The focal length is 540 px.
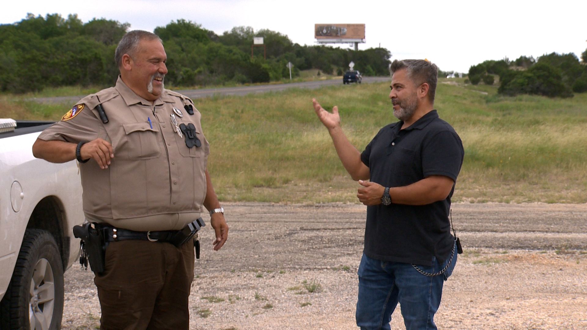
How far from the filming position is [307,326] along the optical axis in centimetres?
405

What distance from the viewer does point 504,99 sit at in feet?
154

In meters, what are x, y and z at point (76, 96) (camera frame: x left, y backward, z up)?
(11.44, -28.47, 3.60)

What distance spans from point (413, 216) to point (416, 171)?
0.77 ft

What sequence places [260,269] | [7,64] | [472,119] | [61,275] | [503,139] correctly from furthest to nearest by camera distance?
[7,64] > [472,119] > [503,139] > [260,269] > [61,275]

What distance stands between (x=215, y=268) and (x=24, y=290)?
100 inches

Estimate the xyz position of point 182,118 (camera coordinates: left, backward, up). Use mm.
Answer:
(616, -2980, 259)

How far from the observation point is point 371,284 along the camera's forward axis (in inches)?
118

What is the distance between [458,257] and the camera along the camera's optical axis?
234 inches

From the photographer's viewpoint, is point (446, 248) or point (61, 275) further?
point (61, 275)

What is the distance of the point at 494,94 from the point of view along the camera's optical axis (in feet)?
172

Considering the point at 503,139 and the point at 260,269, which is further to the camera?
the point at 503,139

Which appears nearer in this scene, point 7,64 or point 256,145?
point 256,145

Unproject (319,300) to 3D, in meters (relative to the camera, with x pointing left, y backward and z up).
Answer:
(-0.22, -4.59, -1.15)

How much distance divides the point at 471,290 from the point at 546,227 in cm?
321

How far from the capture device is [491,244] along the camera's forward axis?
6445 mm

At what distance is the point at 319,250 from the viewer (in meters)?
6.21

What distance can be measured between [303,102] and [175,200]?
27.0 meters

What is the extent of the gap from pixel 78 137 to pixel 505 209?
24.9 ft

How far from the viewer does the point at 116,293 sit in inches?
108

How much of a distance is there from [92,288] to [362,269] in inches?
115

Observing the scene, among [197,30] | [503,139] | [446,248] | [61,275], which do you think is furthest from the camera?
[197,30]

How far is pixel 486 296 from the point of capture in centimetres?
465
